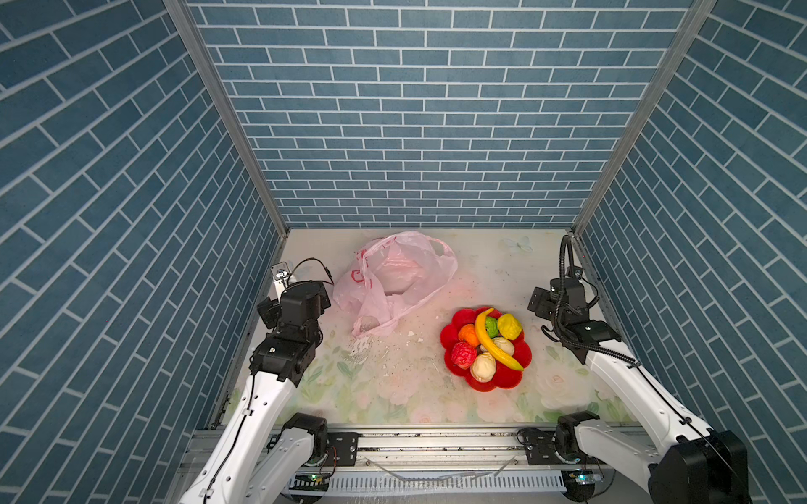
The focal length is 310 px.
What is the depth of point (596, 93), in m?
0.88
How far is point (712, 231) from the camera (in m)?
0.70
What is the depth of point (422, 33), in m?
0.76
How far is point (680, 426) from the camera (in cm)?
42.6
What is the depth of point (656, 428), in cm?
44.3
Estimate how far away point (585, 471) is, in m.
0.73
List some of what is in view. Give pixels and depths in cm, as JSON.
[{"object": "red fake strawberry", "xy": [463, 353], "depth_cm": 83.3}]
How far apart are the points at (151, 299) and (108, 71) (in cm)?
43.5
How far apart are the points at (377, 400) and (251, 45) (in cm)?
97.2
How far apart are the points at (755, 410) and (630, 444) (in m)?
0.31
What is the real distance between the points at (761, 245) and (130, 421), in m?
1.27
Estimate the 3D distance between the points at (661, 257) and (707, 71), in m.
0.45
